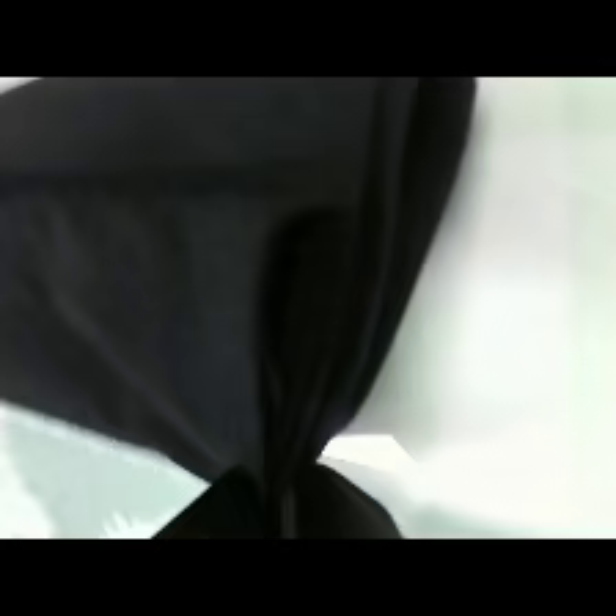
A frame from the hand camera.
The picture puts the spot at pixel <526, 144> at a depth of 15.9 centimetres.
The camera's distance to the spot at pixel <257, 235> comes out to 20.6 centimetres.
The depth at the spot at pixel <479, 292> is 18.3 centimetres.
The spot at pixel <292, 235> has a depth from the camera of 20.1 centimetres.
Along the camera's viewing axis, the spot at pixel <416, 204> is 18.0 centimetres out.
